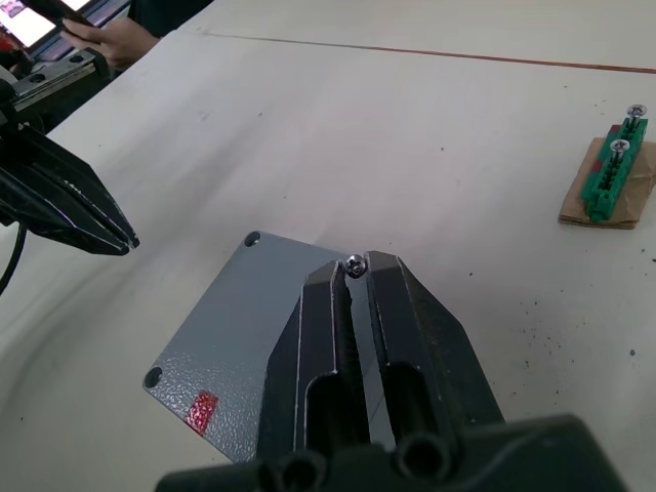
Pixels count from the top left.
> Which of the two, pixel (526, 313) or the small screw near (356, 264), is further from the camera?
Pixel (526, 313)
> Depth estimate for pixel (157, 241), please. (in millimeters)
274 mm
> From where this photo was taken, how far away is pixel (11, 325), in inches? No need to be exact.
10 in
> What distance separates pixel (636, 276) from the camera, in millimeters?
156 mm
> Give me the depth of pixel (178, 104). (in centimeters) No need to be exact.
42 cm
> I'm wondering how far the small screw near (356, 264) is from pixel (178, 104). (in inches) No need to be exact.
15 in
